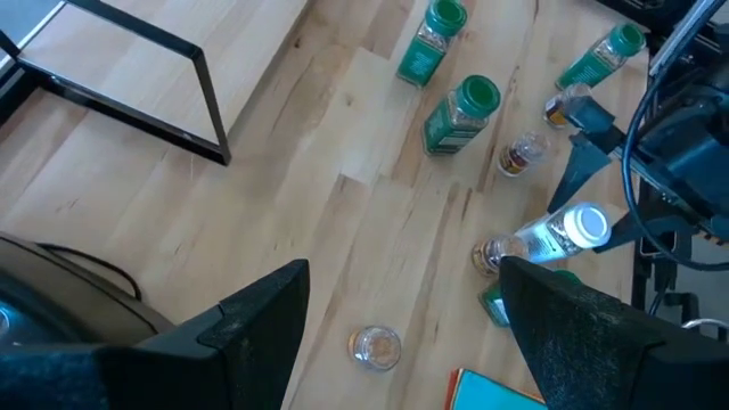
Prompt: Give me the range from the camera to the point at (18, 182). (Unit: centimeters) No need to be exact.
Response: 34 centimeters.

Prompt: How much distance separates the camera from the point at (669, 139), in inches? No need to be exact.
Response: 12 inches.

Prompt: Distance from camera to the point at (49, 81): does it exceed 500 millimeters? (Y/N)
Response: N.

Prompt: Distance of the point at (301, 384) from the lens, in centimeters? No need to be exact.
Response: 35 centimeters.

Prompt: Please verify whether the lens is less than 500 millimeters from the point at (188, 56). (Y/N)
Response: Y.

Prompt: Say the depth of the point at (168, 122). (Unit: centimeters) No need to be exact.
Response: 35 centimeters.

